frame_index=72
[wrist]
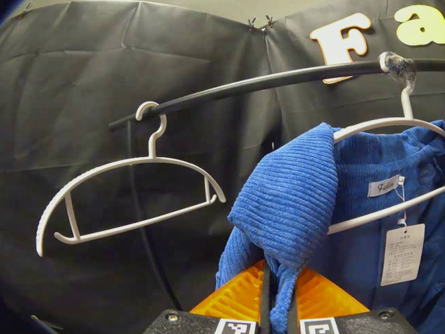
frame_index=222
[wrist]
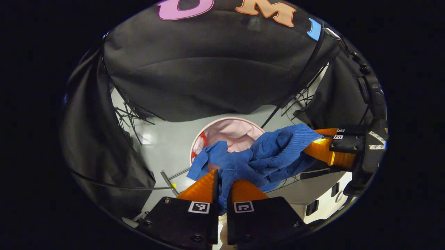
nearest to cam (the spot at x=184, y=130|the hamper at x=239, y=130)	hamper at x=239, y=130
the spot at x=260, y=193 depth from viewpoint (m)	0.08
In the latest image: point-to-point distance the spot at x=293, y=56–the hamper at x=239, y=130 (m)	0.59
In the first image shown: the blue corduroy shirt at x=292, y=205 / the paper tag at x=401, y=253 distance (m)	0.18
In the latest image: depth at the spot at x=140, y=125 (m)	0.78
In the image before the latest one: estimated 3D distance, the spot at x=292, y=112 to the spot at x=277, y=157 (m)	0.81
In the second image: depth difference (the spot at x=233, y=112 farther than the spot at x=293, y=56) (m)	0.45
